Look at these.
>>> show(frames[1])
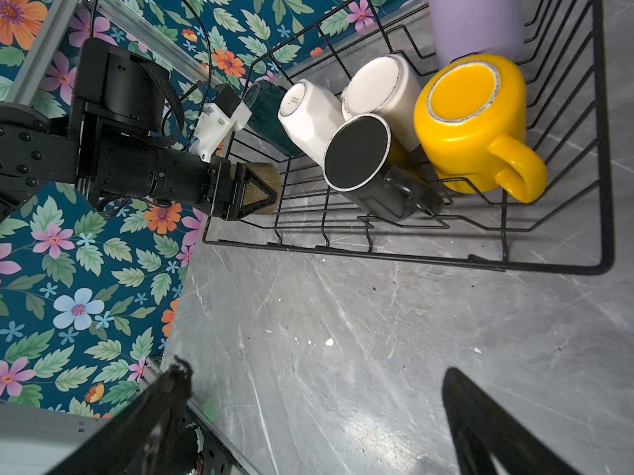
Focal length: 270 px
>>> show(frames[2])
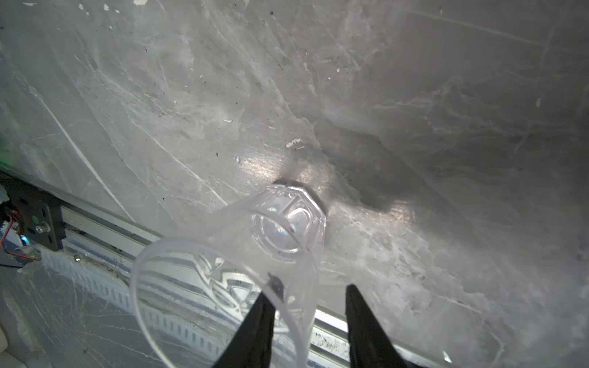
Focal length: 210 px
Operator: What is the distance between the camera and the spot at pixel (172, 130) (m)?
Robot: Approx. 0.173 m
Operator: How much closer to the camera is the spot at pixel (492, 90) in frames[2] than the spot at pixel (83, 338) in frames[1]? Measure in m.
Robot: 0.494 m
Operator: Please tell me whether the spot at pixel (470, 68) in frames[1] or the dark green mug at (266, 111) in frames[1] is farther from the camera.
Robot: The dark green mug at (266, 111) in frames[1]
